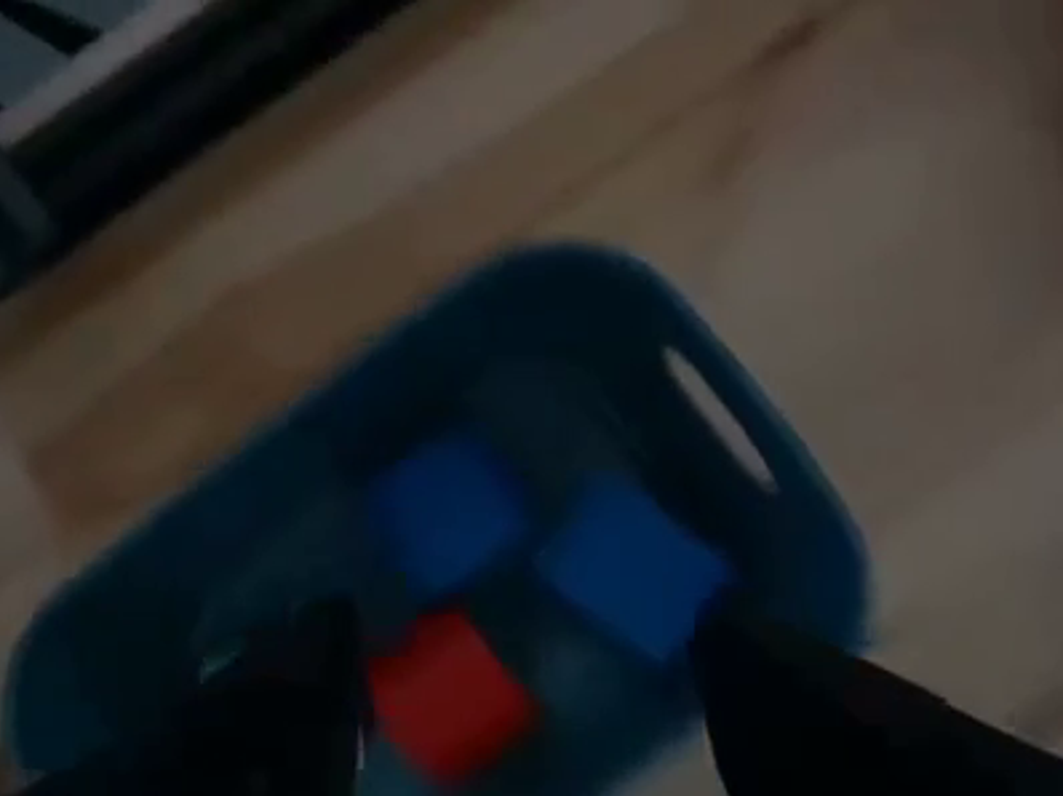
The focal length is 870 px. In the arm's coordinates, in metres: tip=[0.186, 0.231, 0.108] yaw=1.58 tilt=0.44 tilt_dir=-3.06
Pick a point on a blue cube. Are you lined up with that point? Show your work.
Blue cube: pixel (628, 564)
Where the gripper would land: (524, 604)
Gap right in the image ≈ 0.023 m
Gap up in the image ≈ 0.010 m
Image right, in the arm's axes = (cos(yaw), sin(yaw)) = (cos(1.58), sin(1.58)) = (-0.009, 1.000)
Image up, in the arm's axes = (-sin(yaw), cos(yaw)) = (-1.000, -0.009)
Move = gap right * image right + gap up * image up = 0.023 * (-0.009, 1.000) + 0.010 * (-1.000, -0.009) = (-0.010, 0.023) m
Goal = tip + move = (0.186, 0.231) + (-0.010, 0.023) = (0.176, 0.254) m
Distance to move = sqrt((-0.010)^2 + 0.023^2) = 0.025 m
Lined up (within 0.02 m)? 0.025 >= 0.02, so no
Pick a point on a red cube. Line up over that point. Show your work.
Red cube: pixel (455, 711)
Where the gripper would land: (524, 604)
Gap right in the image ≈ -0.016 m
Gap up in the image ≈ -0.023 m
Image right, in the arm's axes = (cos(yaw), sin(yaw)) = (cos(1.58), sin(1.58)) = (-0.009, 1.000)
Image up, in the arm's axes = (-sin(yaw), cos(yaw)) = (-1.000, -0.009)
Move = gap right * image right + gap up * image up = -0.016 * (-0.009, 1.000) + (-0.023) * (-1.000, -0.009) = (0.023, -0.016) m
Goal = tip + move = (0.186, 0.231) + (0.023, -0.016) = (0.209, 0.215) m
Distance to move = sqrt(0.023^2 + (-0.016)^2) = 0.028 m
Lined up before the move (within 0.02 m)? 0.028 >= 0.02, so no
